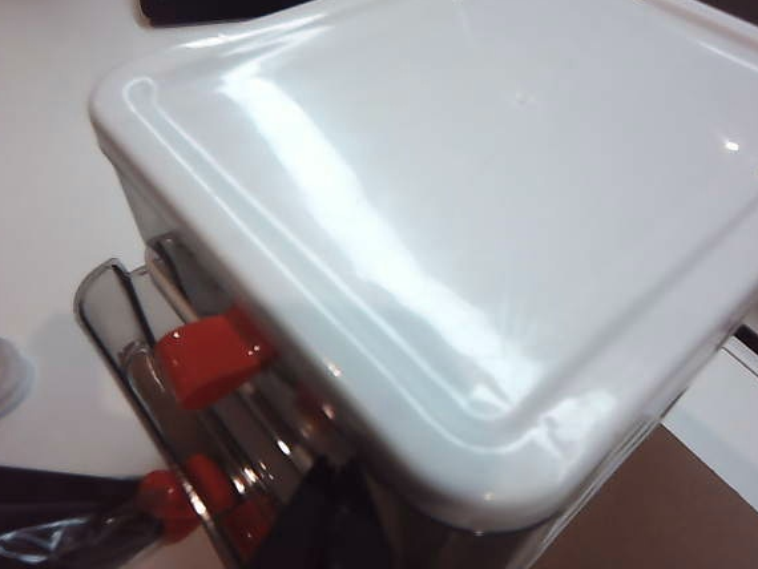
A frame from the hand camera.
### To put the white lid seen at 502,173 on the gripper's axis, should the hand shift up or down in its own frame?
up

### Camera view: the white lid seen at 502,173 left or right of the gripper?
right

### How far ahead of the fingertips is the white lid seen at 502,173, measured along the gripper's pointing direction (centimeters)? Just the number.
5.6

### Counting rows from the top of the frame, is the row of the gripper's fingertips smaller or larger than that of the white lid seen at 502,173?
larger

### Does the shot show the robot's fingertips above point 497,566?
yes

